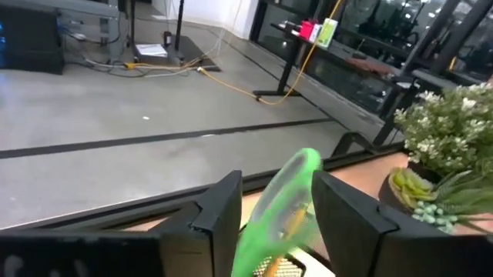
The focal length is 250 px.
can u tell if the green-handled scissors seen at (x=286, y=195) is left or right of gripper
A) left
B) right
B
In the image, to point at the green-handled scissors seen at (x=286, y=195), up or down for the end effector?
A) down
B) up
A
